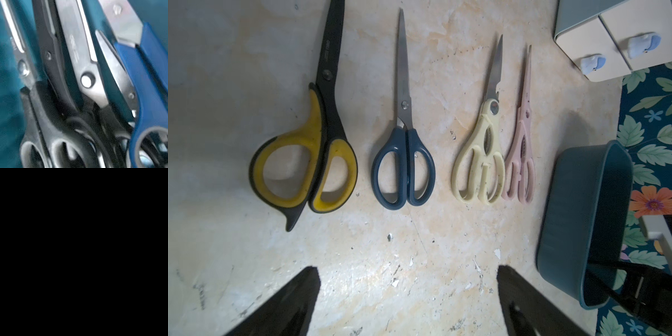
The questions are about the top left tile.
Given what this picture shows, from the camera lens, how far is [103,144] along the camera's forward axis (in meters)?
0.094

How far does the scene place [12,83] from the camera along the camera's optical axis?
119 mm

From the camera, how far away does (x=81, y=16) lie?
95 mm

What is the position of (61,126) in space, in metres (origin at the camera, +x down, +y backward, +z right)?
(0.022, -0.094, -0.012)

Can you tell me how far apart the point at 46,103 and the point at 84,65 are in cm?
3.0

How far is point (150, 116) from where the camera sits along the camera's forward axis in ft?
0.294

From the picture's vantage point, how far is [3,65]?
11.5cm

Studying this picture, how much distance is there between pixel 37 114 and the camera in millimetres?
97

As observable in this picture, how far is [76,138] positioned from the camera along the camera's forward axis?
0.300ft

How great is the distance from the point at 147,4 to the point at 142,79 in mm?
37

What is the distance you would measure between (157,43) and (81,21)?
0.138 feet

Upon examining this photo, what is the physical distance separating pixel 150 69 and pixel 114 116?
32 millimetres

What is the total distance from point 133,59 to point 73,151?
5.9 cm

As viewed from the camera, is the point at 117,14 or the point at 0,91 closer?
the point at 117,14

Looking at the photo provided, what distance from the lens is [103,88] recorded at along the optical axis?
101mm

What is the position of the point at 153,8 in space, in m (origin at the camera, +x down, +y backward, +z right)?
(-0.037, -0.089, 0.037)

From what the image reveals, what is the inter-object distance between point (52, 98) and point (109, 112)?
36 mm

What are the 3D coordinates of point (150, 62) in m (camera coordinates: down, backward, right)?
(-0.011, -0.088, 0.035)

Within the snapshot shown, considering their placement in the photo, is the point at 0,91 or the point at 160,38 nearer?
the point at 160,38

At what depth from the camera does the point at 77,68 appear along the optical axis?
0.103m
